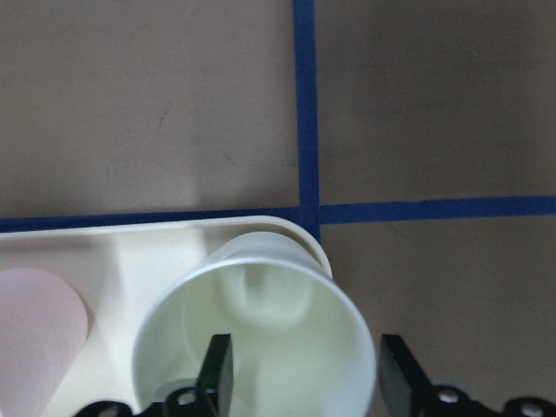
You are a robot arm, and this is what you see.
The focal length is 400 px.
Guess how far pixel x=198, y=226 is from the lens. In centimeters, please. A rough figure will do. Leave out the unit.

20

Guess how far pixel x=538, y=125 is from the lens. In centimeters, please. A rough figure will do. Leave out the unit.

20

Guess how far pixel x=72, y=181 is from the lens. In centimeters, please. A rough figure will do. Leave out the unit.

20

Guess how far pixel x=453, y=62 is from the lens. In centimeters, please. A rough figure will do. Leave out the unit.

19

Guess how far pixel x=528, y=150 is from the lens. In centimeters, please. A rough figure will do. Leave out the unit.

20

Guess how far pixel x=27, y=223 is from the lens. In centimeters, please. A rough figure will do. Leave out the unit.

21

